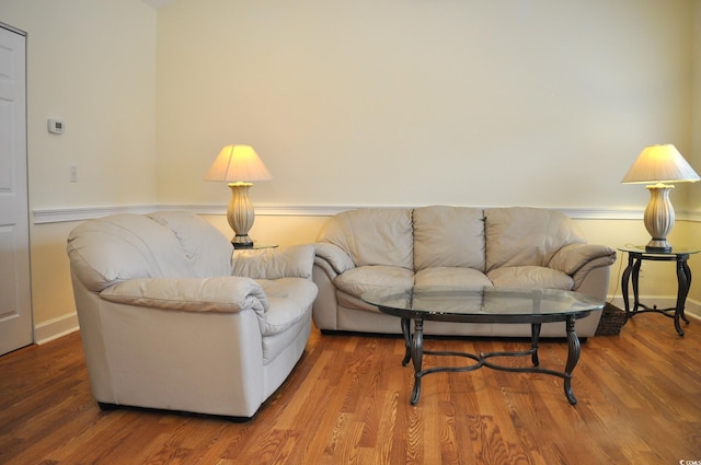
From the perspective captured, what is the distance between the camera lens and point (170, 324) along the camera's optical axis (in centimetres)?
229

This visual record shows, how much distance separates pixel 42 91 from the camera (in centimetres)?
344

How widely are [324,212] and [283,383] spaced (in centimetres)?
204

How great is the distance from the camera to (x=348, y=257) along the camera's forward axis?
13.0 feet

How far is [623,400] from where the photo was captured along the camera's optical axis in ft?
8.40

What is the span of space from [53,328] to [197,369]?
180cm

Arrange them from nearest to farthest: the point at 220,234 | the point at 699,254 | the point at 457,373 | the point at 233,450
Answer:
1. the point at 233,450
2. the point at 457,373
3. the point at 220,234
4. the point at 699,254

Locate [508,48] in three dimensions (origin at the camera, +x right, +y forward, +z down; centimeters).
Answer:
(124, 433, -144)

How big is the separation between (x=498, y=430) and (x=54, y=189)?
303 cm

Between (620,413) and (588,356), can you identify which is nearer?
(620,413)

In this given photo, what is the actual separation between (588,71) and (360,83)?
1772 millimetres

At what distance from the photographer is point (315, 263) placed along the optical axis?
364 centimetres

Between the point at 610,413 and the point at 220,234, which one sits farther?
the point at 220,234

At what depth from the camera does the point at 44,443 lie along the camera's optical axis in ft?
7.00

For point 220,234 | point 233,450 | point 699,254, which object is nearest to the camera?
point 233,450

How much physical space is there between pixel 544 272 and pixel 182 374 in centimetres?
233

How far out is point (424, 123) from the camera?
14.6 feet

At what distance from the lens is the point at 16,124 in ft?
10.7

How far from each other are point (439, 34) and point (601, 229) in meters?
2.00

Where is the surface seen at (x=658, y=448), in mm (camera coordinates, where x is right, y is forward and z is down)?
(1168, 2094, 817)

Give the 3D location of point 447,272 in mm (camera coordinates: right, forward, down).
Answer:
(652, 3717, 272)

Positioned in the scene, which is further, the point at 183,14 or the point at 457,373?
the point at 183,14

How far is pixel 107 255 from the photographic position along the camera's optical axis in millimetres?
2352
